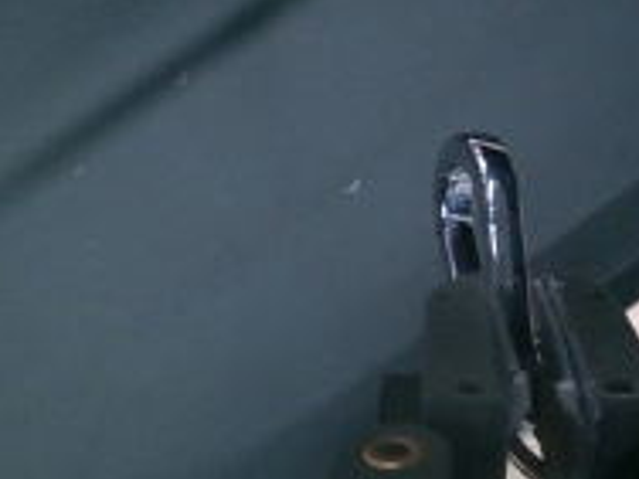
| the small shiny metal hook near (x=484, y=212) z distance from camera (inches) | 4.2 |
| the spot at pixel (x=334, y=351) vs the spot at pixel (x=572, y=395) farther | spot at pixel (x=334, y=351) |
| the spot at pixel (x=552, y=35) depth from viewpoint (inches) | 7.3 |
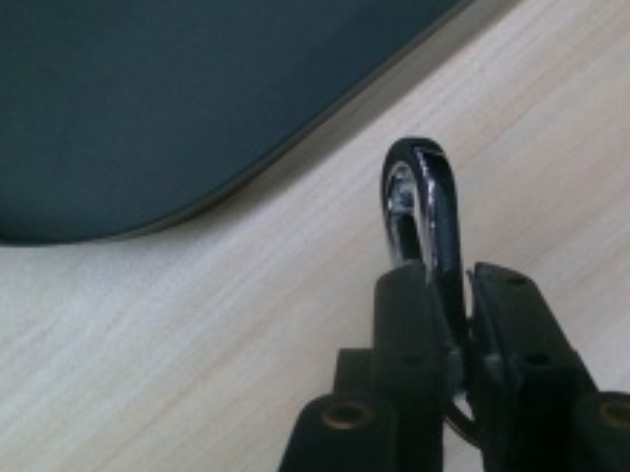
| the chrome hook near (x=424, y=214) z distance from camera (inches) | 4.2 |
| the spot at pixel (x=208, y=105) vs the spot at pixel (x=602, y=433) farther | spot at pixel (x=208, y=105) |
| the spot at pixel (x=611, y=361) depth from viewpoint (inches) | 7.1 |
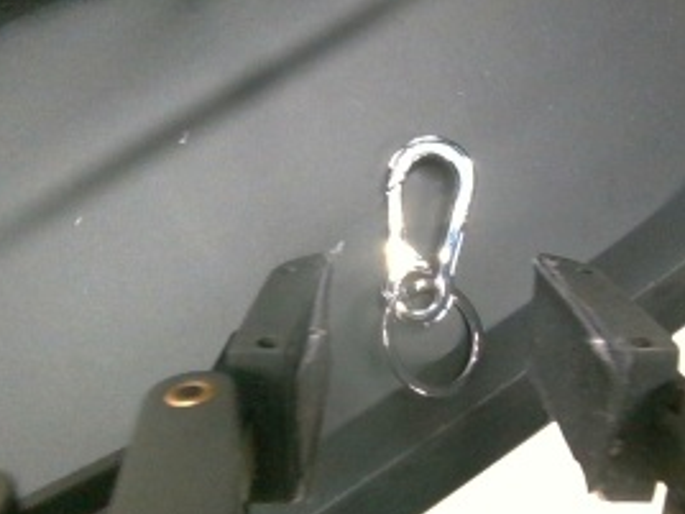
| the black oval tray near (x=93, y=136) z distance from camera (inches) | 5.6 |
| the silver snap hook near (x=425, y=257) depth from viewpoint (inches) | 5.8 |
